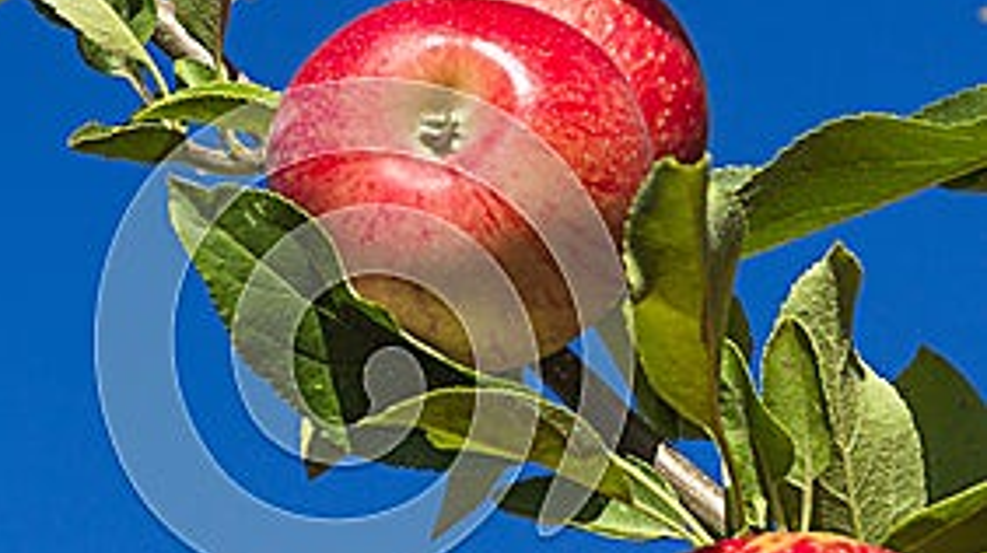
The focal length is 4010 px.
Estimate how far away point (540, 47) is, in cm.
75.1
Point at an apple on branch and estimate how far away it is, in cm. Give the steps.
Position in the image: (467, 169)
Edges: (337, 33), (603, 313)
Apparent size = √((603 - 337)² + (313 - 33)²) = 386 px
Real size ≈ 7.1 cm
Distance from the camera = focal length × real size / apparent size = 4010 × 7.1 / 386 = 73.8 cm
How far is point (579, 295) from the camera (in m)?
0.726
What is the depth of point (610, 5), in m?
0.775
